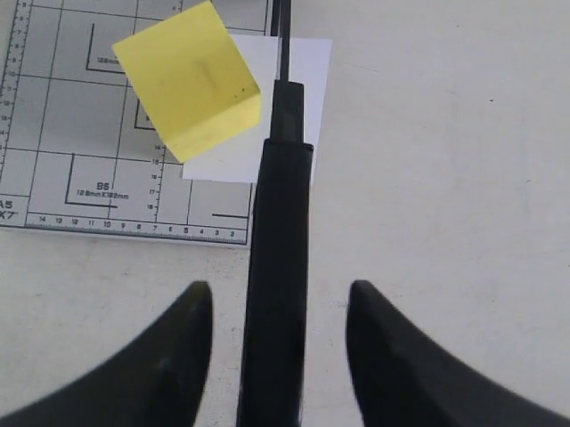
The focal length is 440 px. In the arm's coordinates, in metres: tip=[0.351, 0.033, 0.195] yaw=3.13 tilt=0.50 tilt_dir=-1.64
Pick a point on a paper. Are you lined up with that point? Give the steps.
Paper: at (232, 162)
Going straight down, the gripper lands at: (279, 305)
Gap right in the image ≈ -0.026 m
Gap up in the image ≈ 0.077 m
Image right, in the arm's axes = (cos(yaw), sin(yaw)) = (cos(3.13), sin(3.13)) = (-1.000, 0.012)
Image up, in the arm's axes = (-sin(yaw), cos(yaw)) = (-0.012, -1.000)
Move = gap right × image right + gap up × image up = -0.026 × (-1.000, 0.012) + 0.077 × (-0.012, -1.000) = (0.025, -0.077) m
New position = tip + move = (0.351, 0.033) + (0.025, -0.077) = (0.376, -0.044) m
Length of the move = √(0.025² + (-0.077)²) = 0.081 m
Lined up (within 0.02 m)? 0.081 ≥ 0.02, so no
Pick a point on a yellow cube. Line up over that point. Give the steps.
Yellow cube: at (197, 89)
Going straight down, the gripper lands at: (279, 305)
Gap right in the image ≈ -0.043 m
Gap up in the image ≈ 0.105 m
Image right, in the arm's axes = (cos(yaw), sin(yaw)) = (cos(3.13), sin(3.13)) = (-1.000, 0.012)
Image up, in the arm's axes = (-sin(yaw), cos(yaw)) = (-0.012, -1.000)
Move = gap right × image right + gap up × image up = -0.043 × (-1.000, 0.012) + 0.105 × (-0.012, -1.000) = (0.042, -0.106) m
New position = tip + move = (0.351, 0.033) + (0.042, -0.106) = (0.393, -0.073) m
Length of the move = √(0.042² + (-0.106)²) = 0.114 m
Lined up already (within 0.02 m)? 0.114 ≥ 0.02, so no
